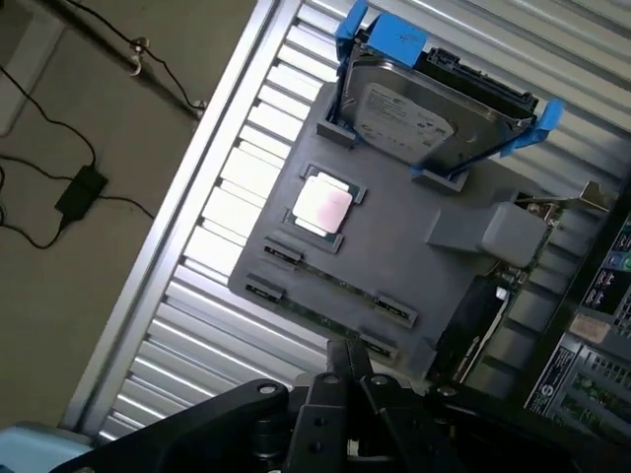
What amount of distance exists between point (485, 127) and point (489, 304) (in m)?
0.129

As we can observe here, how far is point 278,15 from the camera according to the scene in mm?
349

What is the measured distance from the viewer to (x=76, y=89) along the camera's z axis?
1.222m

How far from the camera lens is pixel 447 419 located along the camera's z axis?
9.9 centimetres

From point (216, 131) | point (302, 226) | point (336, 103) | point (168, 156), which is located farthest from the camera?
point (168, 156)

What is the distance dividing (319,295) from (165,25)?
1214mm

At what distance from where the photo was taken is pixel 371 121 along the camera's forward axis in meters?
0.280

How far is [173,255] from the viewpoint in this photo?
35.7cm

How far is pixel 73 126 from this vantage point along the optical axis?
1.227m

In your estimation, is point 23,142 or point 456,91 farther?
point 23,142

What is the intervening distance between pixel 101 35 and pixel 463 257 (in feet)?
1.517

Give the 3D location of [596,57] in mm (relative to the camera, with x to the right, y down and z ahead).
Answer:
(254, -165, 345)

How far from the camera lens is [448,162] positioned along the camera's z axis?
0.943 ft

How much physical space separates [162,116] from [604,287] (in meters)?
1.227

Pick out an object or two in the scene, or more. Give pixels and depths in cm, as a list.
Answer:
- grey holder (394, 246): 34.5 cm
- ram (320, 313): 34.9 cm
- processor (323, 205): 33.1 cm

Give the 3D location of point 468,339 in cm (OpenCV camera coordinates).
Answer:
(11.0, 7.1, 27.7)

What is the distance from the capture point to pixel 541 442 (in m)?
0.083

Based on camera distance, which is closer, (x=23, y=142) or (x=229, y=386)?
(x=229, y=386)
